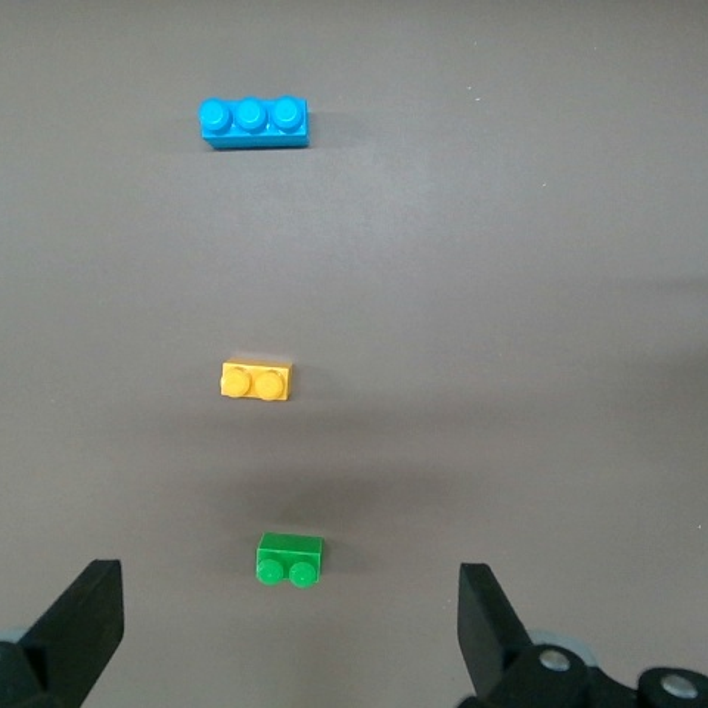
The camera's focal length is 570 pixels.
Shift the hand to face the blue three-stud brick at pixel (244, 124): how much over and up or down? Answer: 7 centimetres to the left; 24 centimetres up.
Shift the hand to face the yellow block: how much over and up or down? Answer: 7 centimetres to the left; 1 centimetre up.
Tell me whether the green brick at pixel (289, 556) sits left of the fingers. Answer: Yes.
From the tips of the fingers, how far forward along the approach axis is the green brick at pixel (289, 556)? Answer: About 38 centimetres.
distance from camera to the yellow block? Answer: About 53 centimetres.
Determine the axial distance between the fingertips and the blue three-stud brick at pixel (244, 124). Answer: About 36 centimetres.
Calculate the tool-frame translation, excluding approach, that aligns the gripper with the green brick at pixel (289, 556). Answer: It's 3 centimetres to the left and 17 centimetres down in the gripper's frame.
